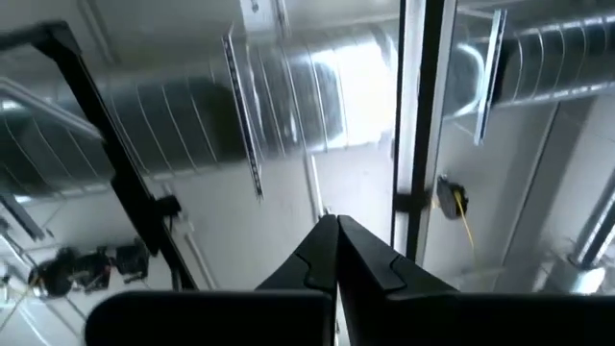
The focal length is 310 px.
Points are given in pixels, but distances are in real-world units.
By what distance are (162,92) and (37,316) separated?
2.42 m

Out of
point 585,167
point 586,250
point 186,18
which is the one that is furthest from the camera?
point 586,250

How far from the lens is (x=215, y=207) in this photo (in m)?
2.38

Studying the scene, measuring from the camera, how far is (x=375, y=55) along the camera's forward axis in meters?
1.41

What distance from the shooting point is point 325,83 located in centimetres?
143.8

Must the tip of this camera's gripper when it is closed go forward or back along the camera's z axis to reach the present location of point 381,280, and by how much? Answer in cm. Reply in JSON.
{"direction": "back", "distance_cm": 4.6}

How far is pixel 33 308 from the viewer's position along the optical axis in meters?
2.43

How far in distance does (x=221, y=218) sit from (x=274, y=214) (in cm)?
41.2

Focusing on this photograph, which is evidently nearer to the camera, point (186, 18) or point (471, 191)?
point (186, 18)

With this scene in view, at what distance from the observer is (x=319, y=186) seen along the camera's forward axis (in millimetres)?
2297

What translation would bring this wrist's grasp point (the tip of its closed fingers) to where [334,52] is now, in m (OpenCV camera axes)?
(0.107, -0.563, 1.280)

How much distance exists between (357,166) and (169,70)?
1.35 metres

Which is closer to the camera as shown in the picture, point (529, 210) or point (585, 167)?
point (585, 167)

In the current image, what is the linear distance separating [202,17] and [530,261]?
3.97 m

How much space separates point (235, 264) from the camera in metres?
2.72

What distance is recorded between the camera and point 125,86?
55.12 inches

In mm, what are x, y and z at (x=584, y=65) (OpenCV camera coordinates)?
(1425, -562, 1600)

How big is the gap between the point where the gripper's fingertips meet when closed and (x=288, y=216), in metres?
2.44

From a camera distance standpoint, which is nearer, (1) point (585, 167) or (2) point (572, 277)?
(1) point (585, 167)

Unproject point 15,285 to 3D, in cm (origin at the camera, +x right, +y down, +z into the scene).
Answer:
(-201.5, 76.5, 214.1)

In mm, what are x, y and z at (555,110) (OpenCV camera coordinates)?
(1896, -496, 2374)

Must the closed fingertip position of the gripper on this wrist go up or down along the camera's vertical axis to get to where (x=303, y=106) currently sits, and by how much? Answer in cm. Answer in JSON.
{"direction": "up", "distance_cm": 34.5}

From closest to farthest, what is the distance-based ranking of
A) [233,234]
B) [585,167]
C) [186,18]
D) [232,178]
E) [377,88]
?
1. [377,88]
2. [186,18]
3. [232,178]
4. [233,234]
5. [585,167]

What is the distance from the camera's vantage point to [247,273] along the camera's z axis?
279.7 cm

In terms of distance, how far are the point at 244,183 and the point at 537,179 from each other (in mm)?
2571

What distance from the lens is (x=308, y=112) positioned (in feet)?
4.97

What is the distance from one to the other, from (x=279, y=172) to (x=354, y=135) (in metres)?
0.82
